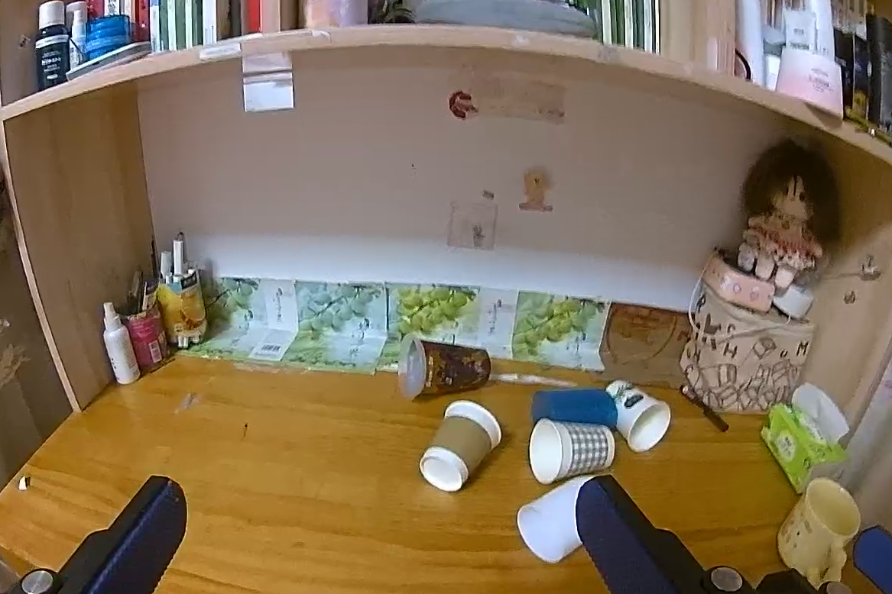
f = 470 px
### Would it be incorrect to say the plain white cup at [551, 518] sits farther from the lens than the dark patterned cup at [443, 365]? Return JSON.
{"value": "yes"}

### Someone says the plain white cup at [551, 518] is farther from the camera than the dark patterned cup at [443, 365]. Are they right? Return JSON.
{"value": "no"}

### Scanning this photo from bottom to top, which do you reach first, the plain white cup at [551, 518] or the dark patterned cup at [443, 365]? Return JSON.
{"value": "the plain white cup"}

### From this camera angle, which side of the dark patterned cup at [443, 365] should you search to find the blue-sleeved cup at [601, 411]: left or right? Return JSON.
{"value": "right"}

